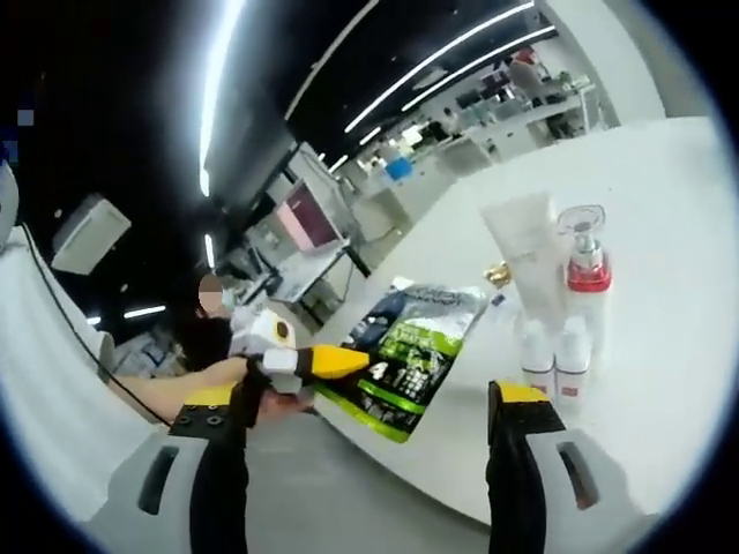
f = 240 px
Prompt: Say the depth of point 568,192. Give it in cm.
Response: roughly 41.0 cm

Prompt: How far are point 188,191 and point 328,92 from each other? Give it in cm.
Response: roughly 275.0 cm

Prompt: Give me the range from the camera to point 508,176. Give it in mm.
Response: roughly 747 mm

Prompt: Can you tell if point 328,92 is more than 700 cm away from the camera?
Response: no

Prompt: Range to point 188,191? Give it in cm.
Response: roughly 254.9 cm

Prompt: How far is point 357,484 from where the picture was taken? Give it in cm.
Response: roughly 23.5 cm

